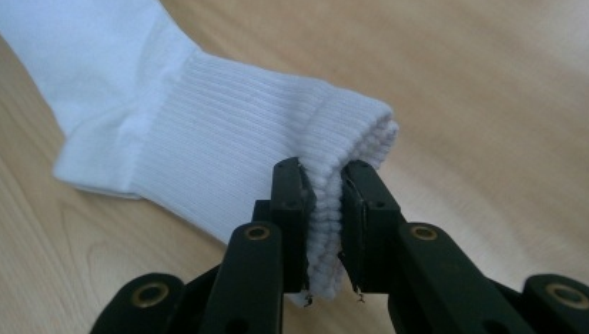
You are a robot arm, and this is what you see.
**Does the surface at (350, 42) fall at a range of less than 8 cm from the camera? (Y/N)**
N

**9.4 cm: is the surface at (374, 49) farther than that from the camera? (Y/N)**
Y

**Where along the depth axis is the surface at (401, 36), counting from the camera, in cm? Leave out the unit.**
16.2

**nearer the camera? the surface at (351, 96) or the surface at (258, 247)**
surface at (258, 247)

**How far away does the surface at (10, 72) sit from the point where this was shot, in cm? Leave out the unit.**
18.7

